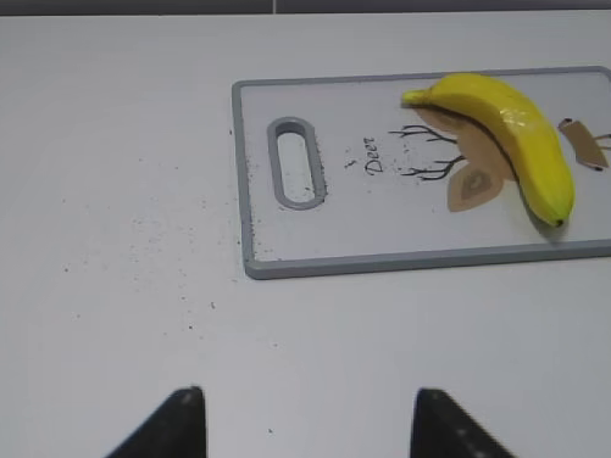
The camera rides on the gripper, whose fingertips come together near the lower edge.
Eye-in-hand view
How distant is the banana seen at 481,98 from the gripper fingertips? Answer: Approximately 43.0 cm.
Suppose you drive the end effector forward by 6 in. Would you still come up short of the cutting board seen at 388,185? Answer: Yes.
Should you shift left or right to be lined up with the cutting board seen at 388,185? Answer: Right, I think.
